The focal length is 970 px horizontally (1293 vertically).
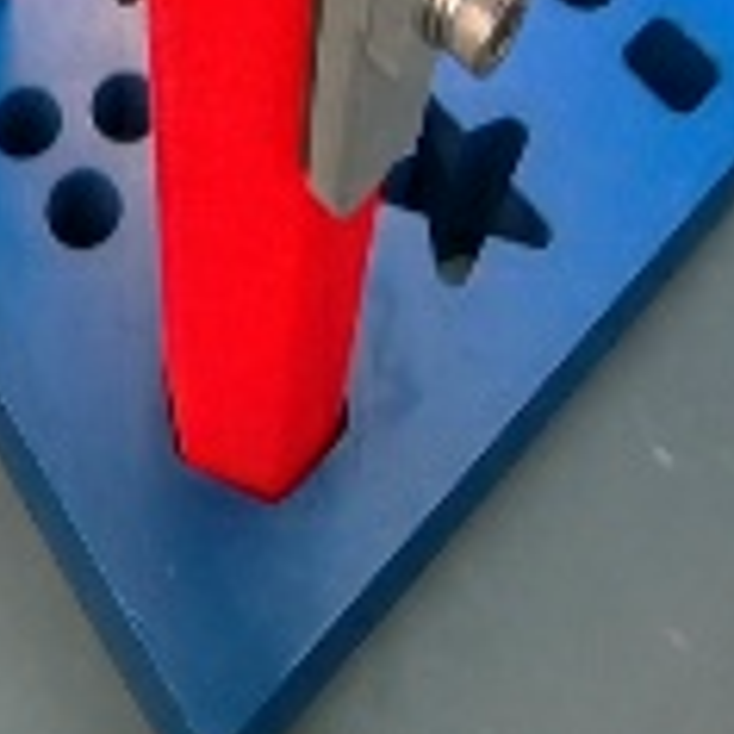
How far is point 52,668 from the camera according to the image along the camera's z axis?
9.44 inches

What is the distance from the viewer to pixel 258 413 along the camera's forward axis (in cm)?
19.1

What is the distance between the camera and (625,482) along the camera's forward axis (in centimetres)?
28.7

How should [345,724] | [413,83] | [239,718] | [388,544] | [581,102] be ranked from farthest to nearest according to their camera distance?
[581,102] → [345,724] → [388,544] → [239,718] → [413,83]

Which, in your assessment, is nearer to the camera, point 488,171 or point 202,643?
point 202,643

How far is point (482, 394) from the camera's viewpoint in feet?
0.77

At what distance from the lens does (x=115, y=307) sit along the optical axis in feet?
0.73

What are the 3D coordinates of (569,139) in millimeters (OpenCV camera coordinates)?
(53, -46, 267)

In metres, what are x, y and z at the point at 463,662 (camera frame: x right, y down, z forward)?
(0.023, 0.056, 0.260)

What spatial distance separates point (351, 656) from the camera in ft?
0.84

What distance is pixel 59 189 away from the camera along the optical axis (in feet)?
0.77

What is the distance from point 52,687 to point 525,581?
0.407 feet

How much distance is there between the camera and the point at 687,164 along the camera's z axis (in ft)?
0.89

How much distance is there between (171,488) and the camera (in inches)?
8.28

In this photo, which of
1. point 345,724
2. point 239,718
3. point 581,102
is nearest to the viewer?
point 239,718

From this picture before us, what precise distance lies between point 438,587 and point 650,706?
0.06 metres

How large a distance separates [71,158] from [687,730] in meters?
0.19

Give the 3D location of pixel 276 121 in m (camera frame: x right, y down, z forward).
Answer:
(-0.013, -0.027, 0.139)

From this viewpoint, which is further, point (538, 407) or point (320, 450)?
point (538, 407)

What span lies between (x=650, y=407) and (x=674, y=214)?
0.05 meters

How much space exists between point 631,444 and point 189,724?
0.493ft

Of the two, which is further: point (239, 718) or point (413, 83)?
point (239, 718)
